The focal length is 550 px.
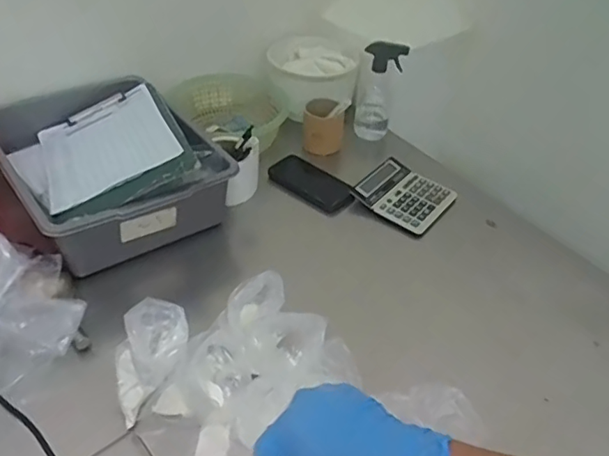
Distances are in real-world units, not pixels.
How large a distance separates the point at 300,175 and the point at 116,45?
53.5 cm

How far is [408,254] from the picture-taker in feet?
3.089

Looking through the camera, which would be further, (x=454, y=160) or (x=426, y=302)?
(x=454, y=160)

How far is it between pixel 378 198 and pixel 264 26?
0.556 metres

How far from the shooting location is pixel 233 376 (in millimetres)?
693

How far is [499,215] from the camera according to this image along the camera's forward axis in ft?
3.708

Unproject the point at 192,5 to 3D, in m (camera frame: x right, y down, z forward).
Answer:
(-0.246, -0.488, 1.221)

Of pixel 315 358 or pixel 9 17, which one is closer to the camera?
pixel 315 358

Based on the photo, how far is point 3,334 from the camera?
72.5 cm

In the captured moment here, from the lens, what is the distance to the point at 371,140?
3.965ft

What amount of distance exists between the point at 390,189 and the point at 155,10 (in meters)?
0.665

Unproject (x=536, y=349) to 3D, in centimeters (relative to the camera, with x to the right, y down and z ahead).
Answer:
(33.3, 17.4, 77.6)

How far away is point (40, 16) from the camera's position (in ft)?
3.908

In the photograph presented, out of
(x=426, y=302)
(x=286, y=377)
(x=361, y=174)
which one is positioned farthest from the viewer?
(x=361, y=174)

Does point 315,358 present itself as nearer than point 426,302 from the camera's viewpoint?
Yes

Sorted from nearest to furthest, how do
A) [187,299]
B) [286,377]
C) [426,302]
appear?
[286,377] < [426,302] < [187,299]

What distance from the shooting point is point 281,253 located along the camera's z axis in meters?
1.036

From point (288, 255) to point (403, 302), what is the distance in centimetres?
24.2

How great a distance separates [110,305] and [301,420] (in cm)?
56.9

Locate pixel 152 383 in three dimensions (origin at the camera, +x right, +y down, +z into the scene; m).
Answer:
(-0.172, 0.177, 0.623)

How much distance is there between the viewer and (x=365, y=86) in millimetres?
1199

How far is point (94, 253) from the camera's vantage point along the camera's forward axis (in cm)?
83.5

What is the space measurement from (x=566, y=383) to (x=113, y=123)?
848 mm
